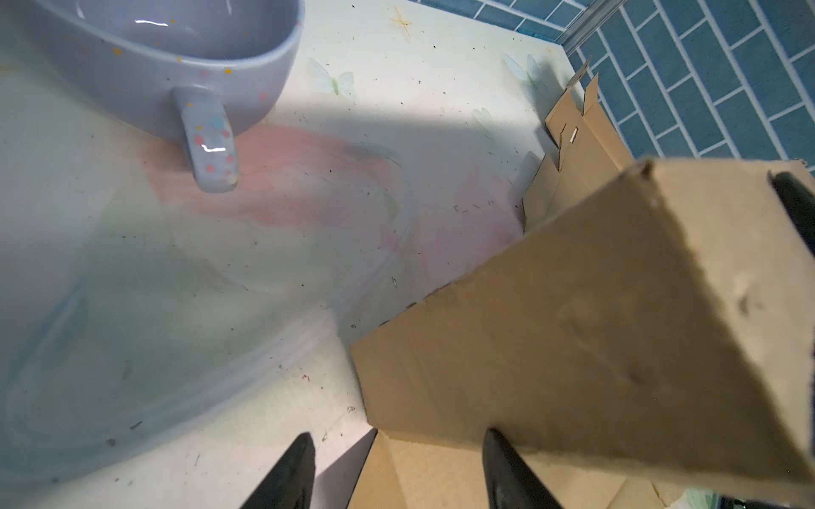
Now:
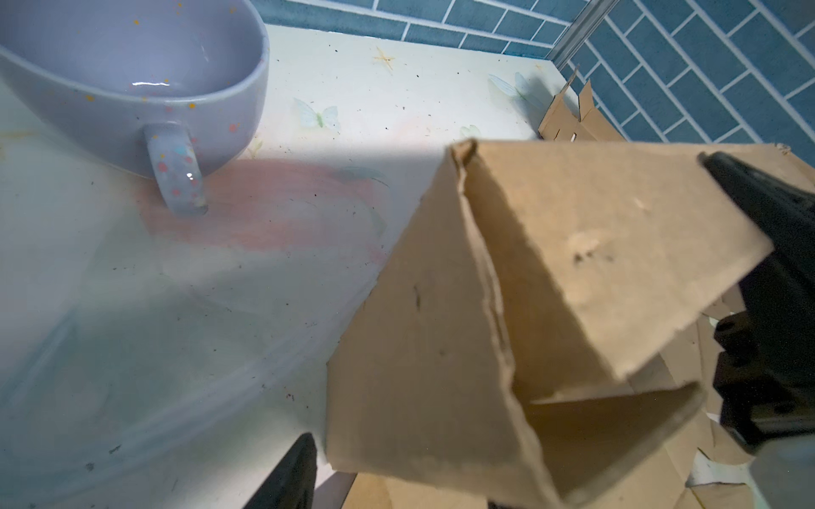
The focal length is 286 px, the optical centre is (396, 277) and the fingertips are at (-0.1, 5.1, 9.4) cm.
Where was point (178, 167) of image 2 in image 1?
[215, 141]
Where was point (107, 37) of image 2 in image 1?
out of view
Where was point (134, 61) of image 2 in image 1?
out of view
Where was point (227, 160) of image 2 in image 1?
[247, 128]
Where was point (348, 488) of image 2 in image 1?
[362, 464]
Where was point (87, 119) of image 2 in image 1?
[107, 72]
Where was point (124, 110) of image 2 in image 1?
[153, 69]
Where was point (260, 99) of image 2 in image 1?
[290, 65]
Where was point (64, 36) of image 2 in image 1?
out of view
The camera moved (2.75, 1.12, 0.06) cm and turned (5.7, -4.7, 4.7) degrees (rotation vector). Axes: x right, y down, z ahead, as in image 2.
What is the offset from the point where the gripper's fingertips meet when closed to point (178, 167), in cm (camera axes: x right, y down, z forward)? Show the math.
Match in image 1: (215, 141)
Lens distortion: small
Corrected for the turn = (215, 141) rotated by (-5.7, 4.7, -4.7) degrees = (244, 193)
Shift in x = 244 − 178 = 66 px
Pixels from centre = 244 − 396 = -152 px
Depth = (focal length × move right − pixels from centre × move ahead) / shift = (286 × 2.75 − (-152) × 0.06) / 66 = (786.5 − (-9.12)) / 66 = 795.62 / 66 = 12.1 cm
Right of the camera ≈ -9.2 cm
Down from the camera ≈ -4.4 cm
Offset = (right, down, depth) − fingertips = (-9.2, -4.4, 12.1) − (-0.1, 5.1, 9.4) = (-9.1, -9.5, 2.7) cm
Between the fingers? no
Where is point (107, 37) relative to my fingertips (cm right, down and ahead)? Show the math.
Match in image 1: out of view, so can't triangulate
Depth ≈ 17.1 cm
Right of the camera ≈ -17.1 cm
Down from the camera ≈ -13.5 cm
Offset = (right, down, depth) − fingertips = (-17.1, -13.5, 17.1) − (-0.1, 5.1, 9.4) = (-17.0, -18.6, 7.7) cm
Between the fingers? no
